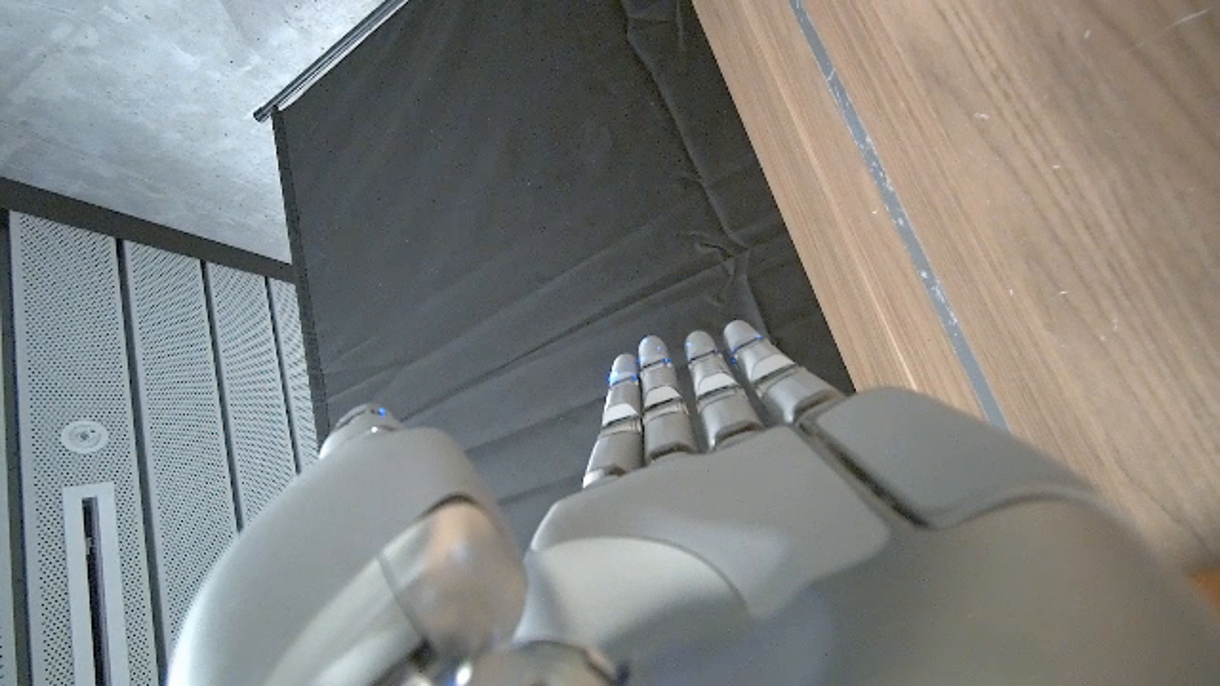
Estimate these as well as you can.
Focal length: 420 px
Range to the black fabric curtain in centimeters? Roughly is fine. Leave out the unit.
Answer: 73
